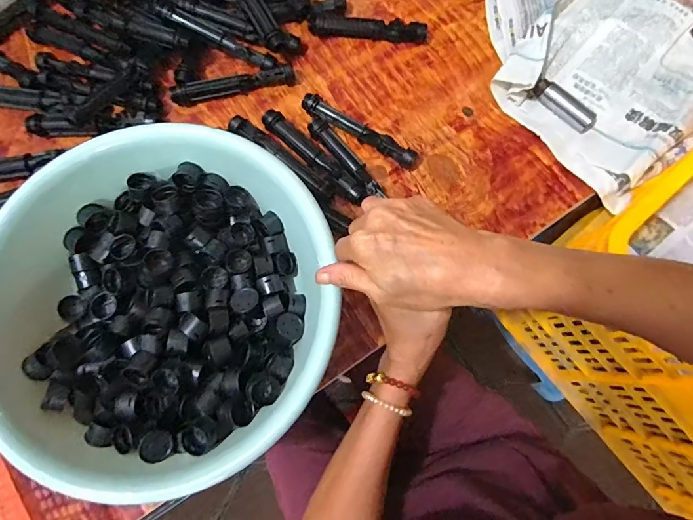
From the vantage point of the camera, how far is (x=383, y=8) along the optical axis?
0.54 metres

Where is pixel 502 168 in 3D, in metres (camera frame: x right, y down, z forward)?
(0.181, -0.107, 0.488)

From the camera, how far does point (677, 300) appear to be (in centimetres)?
27.0

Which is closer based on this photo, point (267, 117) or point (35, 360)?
point (35, 360)

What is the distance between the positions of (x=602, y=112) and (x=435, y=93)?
20.0cm

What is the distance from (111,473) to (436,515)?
279 millimetres

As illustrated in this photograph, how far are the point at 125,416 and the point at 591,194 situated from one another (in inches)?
20.56

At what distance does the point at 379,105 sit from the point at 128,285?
34.0 cm

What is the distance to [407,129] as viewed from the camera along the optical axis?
0.49m

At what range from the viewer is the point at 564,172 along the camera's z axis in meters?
0.49

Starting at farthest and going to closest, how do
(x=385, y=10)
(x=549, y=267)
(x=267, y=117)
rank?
(x=385, y=10) → (x=267, y=117) → (x=549, y=267)

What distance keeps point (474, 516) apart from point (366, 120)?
1.351 ft

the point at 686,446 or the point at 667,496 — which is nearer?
the point at 686,446

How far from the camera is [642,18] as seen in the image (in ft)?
1.63

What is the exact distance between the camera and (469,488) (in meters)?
0.42

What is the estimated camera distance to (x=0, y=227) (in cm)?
34.2

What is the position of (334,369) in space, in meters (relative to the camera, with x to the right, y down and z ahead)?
(-0.012, 0.109, 0.426)

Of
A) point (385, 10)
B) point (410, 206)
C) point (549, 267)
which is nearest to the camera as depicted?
point (549, 267)

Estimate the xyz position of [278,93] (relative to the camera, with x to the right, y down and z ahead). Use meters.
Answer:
(-0.082, -0.203, 0.496)

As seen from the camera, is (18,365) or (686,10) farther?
(686,10)

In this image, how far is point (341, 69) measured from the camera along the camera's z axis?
0.51m

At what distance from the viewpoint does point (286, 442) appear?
0.53 meters

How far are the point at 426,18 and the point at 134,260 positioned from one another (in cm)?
46.3
